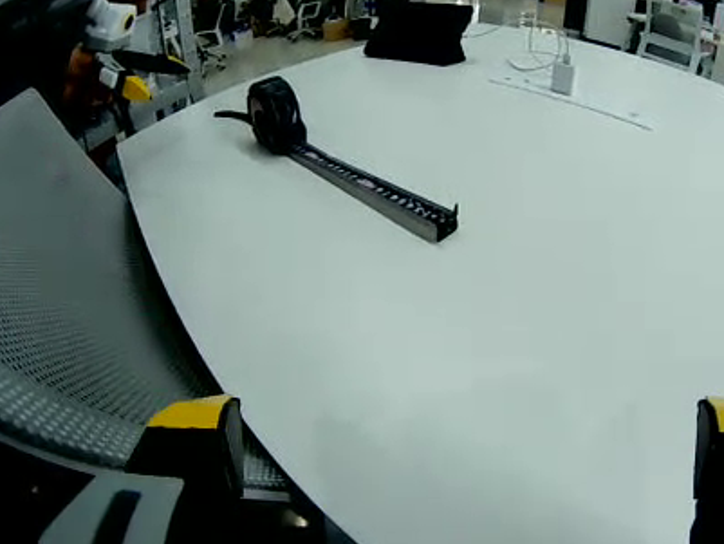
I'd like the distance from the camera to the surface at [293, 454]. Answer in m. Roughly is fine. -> 0.19 metres.
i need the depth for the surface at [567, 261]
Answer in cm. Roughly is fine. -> 26 centimetres.
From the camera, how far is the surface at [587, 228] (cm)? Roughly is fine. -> 28 centimetres.
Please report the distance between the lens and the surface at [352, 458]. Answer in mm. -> 187 millimetres.
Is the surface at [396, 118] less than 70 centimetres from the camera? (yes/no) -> Yes.
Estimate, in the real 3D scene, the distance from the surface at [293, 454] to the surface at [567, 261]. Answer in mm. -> 232 millimetres.
